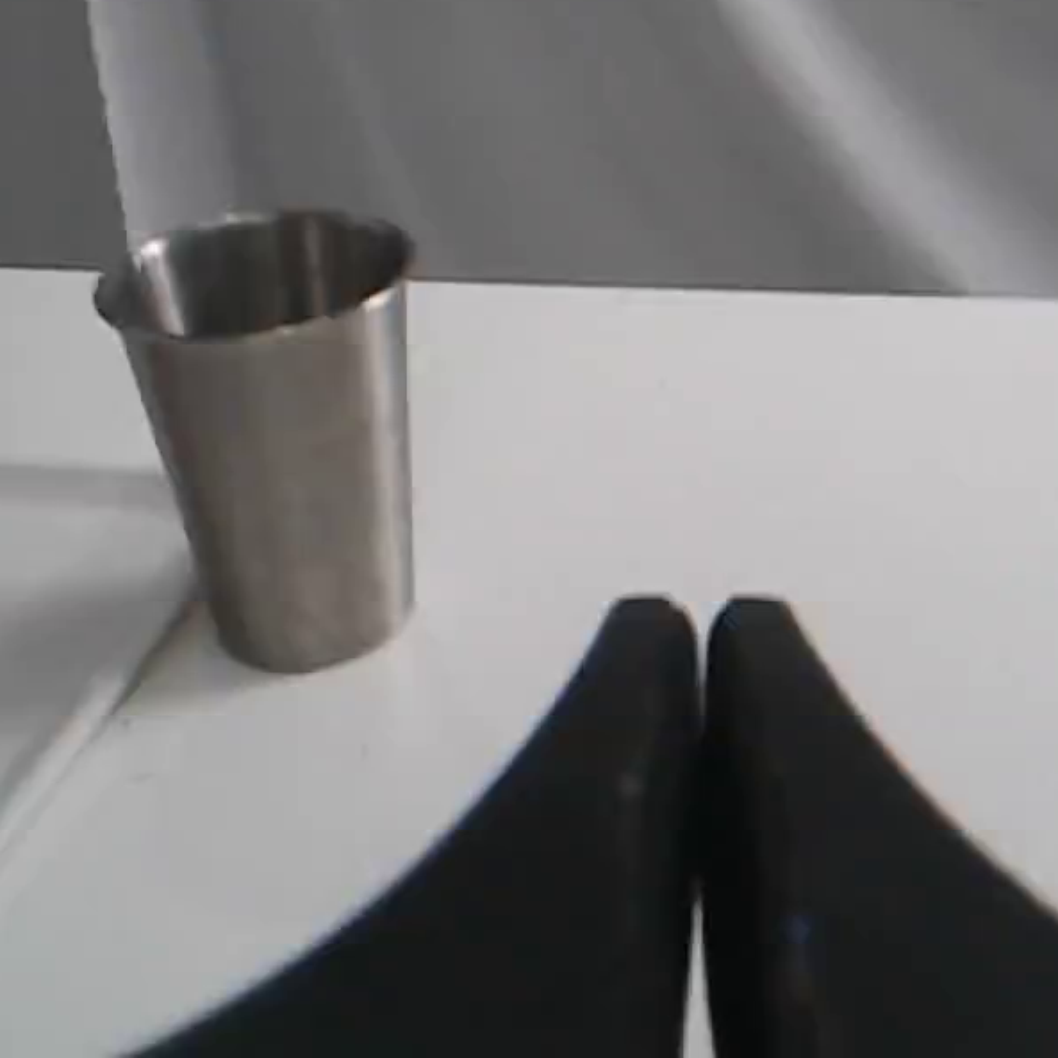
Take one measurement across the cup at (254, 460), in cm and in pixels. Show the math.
Actual span: about 13.8 cm
Opposite edges: (254, 214), (254, 666)
Apparent span = 666 - 214 = 452 px
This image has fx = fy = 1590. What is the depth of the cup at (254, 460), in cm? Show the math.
Distance from the camera = focal length * actual span / apparent span = 1590 * 13.8 / 452 = 48.5 cm
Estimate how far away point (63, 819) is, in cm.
42.7
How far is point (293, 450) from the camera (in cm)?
43.8
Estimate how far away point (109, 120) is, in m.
1.299
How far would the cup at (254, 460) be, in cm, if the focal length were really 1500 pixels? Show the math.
Distance from the camera = focal length * actual span / apparent span = 1500 * 13.8 / 452 = 45.8 cm
